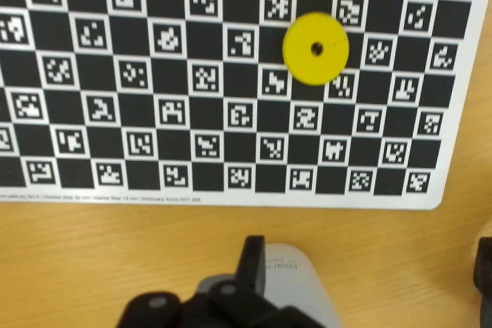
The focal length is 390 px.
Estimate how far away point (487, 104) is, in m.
0.260
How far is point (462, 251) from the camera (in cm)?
29.7
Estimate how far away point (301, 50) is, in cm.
21.6
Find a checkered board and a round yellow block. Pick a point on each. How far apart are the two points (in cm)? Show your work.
Checkered board: pixel (132, 101), depth ≈ 22.8 cm
Round yellow block: pixel (316, 39), depth ≈ 21.4 cm
Gap in the image plane ≈ 11.0 cm
Depth gap = 22.8 − 21.4 = 1.4 cm
Straight-line distance = √(gap in the image plane² + depth gap²) = √(11.0² + 1.4²) = 11.1 cm
